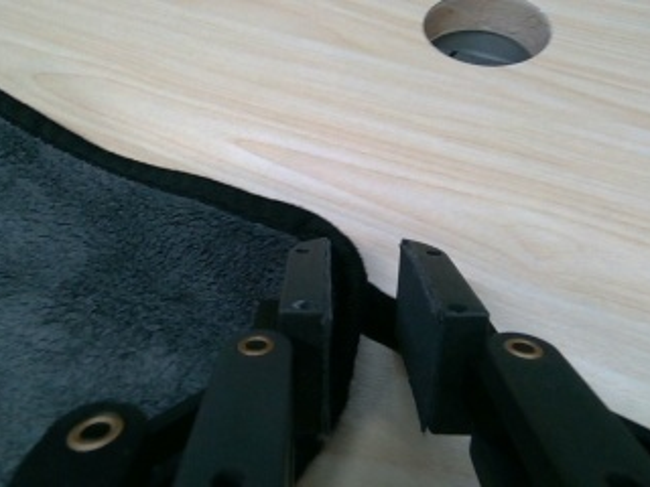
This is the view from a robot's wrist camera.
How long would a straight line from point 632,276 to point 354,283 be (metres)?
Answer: Best guess: 0.081 metres.
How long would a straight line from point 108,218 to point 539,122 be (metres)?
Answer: Best guess: 0.141 metres.
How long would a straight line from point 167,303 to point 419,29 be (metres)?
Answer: Best guess: 0.153 metres.
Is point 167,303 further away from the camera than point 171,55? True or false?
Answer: False.
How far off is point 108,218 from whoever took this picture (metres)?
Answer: 0.120 metres.
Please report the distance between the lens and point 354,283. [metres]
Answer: Roughly 0.097 metres.
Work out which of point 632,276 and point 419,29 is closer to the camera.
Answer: Closer: point 632,276
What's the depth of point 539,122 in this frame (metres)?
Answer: Its depth is about 0.152 metres.
